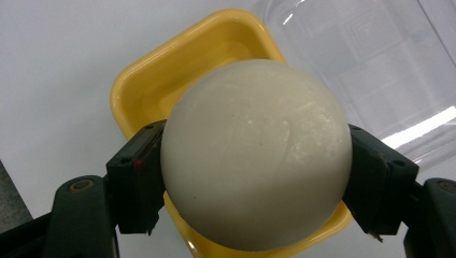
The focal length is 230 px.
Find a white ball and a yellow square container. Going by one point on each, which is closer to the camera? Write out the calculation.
White ball: at (257, 140), depth ≈ 7.1 cm
Yellow square container: at (228, 39), depth ≈ 13.2 cm
Depths: 7.1 < 13.2
Closer: white ball
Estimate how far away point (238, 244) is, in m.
0.075
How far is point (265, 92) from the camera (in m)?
0.072
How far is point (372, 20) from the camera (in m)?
0.146
